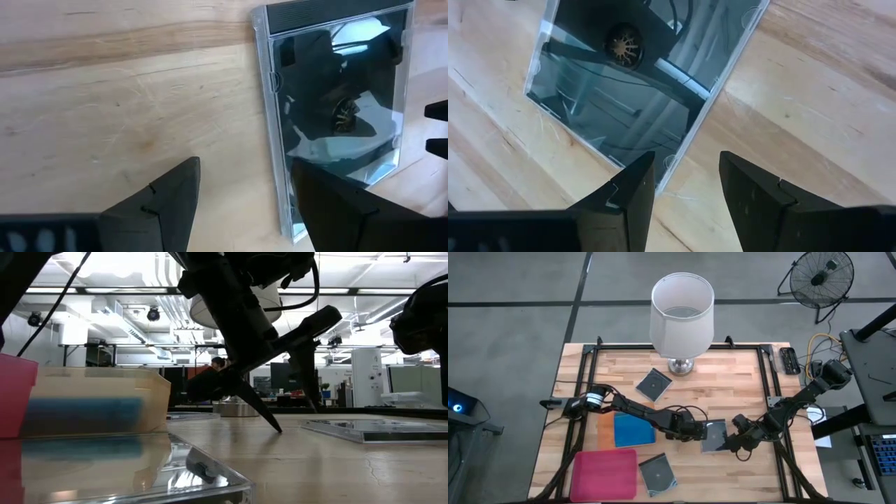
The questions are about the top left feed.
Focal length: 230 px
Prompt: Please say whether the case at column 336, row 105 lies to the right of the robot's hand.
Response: yes

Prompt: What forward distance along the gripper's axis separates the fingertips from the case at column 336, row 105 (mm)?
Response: 47 mm

